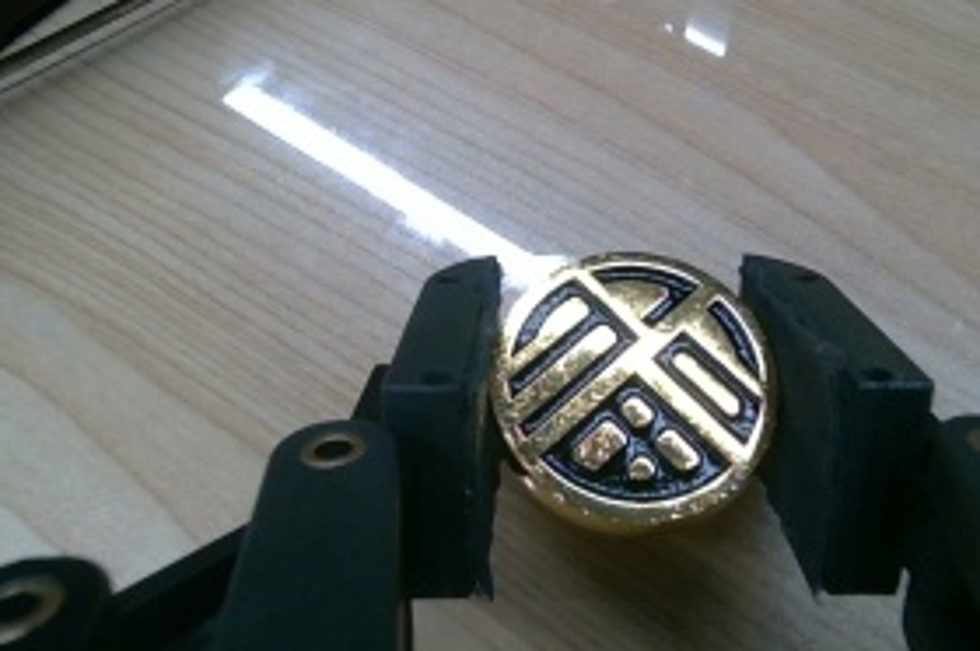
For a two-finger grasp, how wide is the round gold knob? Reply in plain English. The round gold knob: about 2.9 cm.
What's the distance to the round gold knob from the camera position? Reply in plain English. That's 8.1 cm.
